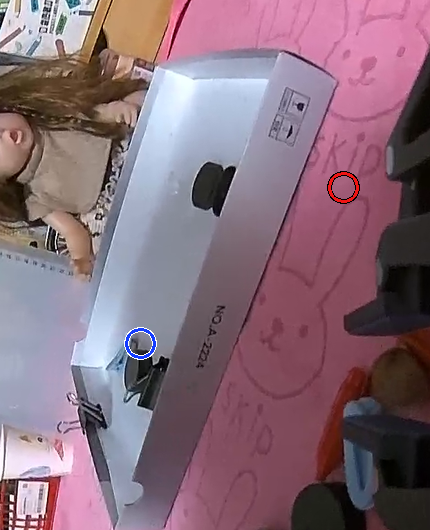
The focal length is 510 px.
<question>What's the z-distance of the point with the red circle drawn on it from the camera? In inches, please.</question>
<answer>9.1</answer>
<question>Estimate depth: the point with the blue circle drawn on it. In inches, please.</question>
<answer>16.4</answer>
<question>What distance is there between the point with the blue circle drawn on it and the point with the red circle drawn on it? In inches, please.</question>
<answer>9.5</answer>
